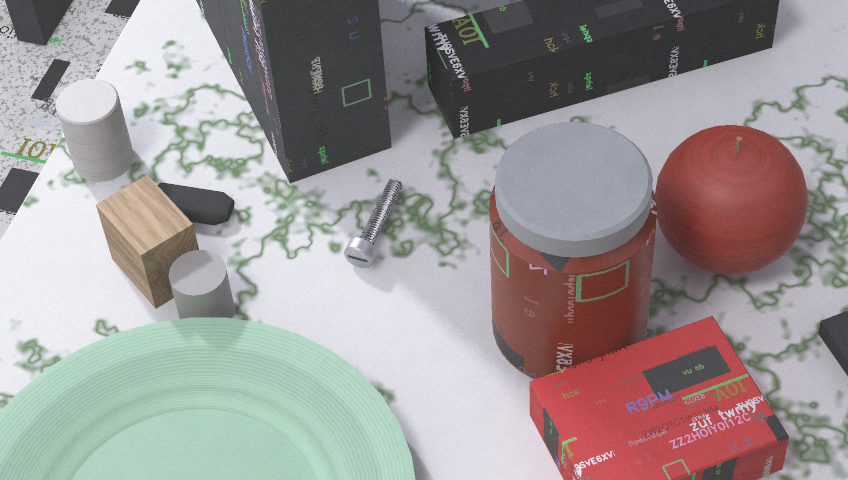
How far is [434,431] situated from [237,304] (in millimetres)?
121

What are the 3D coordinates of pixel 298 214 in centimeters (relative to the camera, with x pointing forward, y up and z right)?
(87.5, 1.3, -6.3)

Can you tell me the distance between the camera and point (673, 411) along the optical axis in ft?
2.486

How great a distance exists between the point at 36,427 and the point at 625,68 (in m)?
0.350

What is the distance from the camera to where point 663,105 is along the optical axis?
91.0 cm

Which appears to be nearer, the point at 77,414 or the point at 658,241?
the point at 77,414

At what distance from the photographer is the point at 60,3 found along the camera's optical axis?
2.301m

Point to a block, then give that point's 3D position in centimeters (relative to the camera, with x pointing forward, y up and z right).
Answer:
[146,236], at (81.6, 0.2, -13.0)

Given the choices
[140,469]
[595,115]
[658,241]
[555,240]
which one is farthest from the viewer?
[595,115]

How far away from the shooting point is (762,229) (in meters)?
0.794

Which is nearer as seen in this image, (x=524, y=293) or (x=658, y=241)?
(x=524, y=293)

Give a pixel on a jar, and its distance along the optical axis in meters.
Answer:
[570, 246], 0.720 meters

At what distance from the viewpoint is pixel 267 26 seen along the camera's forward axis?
0.802 meters

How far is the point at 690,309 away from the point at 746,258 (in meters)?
0.041

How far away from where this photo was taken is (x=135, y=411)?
0.797 metres

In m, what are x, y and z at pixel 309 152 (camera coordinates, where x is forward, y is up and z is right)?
(0.876, 0.044, -0.058)

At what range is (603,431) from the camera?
753 millimetres

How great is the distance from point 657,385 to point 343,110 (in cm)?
21.5

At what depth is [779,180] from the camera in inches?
31.32
